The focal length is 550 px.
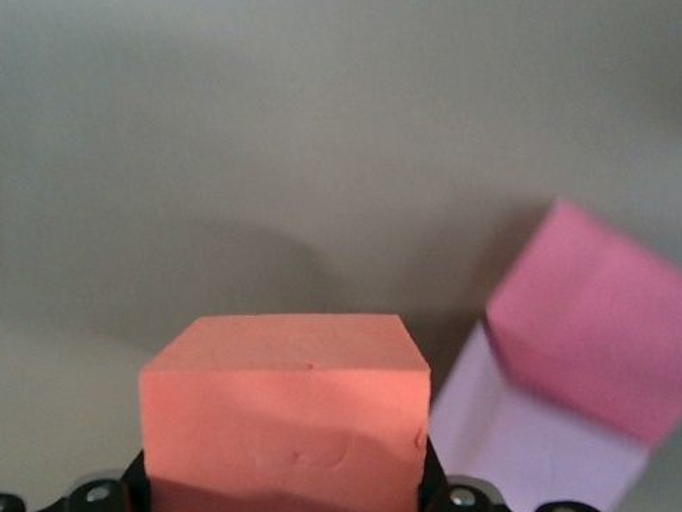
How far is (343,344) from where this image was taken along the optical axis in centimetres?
13.8

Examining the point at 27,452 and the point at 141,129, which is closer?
the point at 141,129

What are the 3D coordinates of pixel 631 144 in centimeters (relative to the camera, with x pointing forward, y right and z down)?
(22.5, 11.9, -4.6)

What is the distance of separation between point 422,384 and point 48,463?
0.863 feet

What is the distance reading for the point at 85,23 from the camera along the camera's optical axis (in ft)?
0.730

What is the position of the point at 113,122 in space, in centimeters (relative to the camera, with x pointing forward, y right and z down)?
(23.4, -9.9, -5.8)

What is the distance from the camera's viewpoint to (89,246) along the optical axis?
25.2 cm

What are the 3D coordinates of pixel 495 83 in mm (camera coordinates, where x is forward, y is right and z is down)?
(221, 62, -70)

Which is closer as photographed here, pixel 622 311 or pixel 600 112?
pixel 622 311

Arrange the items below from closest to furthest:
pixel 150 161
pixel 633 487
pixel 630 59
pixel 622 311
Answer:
pixel 622 311, pixel 630 59, pixel 150 161, pixel 633 487

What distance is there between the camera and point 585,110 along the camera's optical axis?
0.730 feet

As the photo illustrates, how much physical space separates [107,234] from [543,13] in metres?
0.209

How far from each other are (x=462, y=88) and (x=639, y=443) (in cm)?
14.9

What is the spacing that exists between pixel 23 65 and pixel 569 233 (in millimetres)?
234

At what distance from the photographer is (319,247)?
246 mm

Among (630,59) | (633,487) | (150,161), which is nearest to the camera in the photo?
(630,59)

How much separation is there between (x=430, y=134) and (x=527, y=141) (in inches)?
1.58

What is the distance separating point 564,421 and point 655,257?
9.4 cm

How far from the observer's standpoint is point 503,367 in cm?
20.2

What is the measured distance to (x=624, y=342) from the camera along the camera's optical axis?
183mm

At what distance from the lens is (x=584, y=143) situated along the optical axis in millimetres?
226

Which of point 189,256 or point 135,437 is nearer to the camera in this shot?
point 189,256

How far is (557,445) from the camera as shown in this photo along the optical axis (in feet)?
0.644
